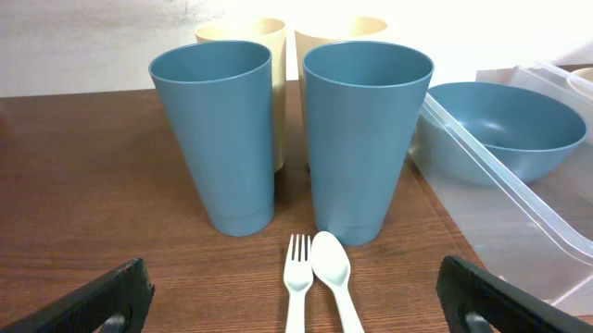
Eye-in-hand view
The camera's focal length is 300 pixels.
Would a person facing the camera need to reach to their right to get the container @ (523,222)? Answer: No.
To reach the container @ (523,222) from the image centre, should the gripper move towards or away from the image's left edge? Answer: Away from.
